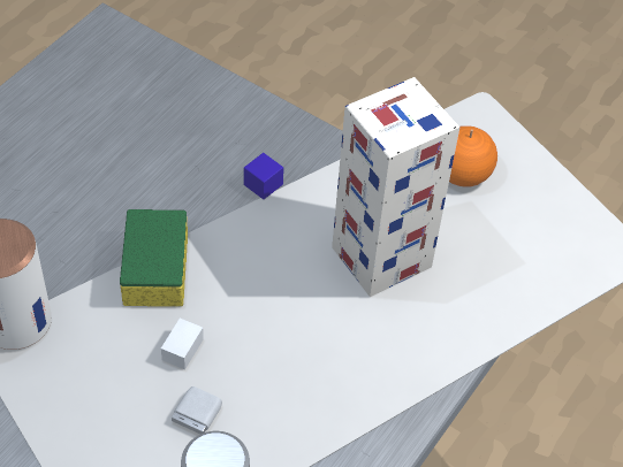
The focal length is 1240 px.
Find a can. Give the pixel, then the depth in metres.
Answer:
(6,283), 1.074 metres

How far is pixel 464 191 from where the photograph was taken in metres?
1.30

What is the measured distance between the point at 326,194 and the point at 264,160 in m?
0.07

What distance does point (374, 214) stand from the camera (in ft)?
3.69

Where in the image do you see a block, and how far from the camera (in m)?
(182, 343), 1.148 m

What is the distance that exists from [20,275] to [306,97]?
3.971 feet

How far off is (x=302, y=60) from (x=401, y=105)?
1218 mm

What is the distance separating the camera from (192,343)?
1148 millimetres

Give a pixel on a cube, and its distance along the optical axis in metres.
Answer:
[263,176], 1.265 metres

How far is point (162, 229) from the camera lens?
1.20 meters

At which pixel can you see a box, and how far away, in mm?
(392, 184), 1084 mm

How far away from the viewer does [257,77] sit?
2.25m

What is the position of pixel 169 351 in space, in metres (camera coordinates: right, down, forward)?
(-0.131, 0.109, 1.142)

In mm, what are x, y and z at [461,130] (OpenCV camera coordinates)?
(154, -106, 1278)

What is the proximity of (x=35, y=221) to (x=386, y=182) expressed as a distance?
0.39 m

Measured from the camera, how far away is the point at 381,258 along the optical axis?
116.9cm

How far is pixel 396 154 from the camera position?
105.3cm

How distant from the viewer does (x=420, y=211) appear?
1.15 meters
